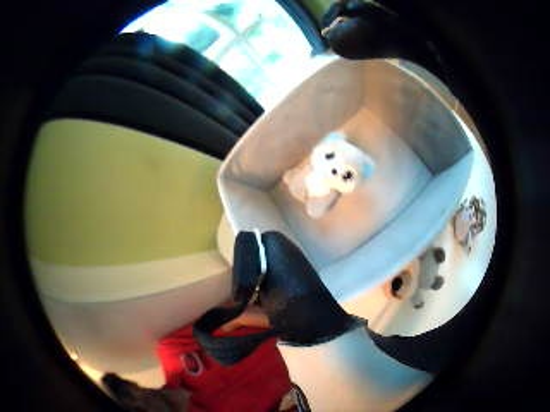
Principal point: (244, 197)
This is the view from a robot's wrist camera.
What's the as-the-crow-flies distance from the point at (229, 236) to the point at (215, 212)? [centimetres] Leave out the unit. 10.2
Seen from the camera, which is farther off, the point at (158, 290) or the point at (215, 212)? point at (215, 212)
Find the depth of the point at (229, 236). [centimetres] Leave out the unit. 47.7
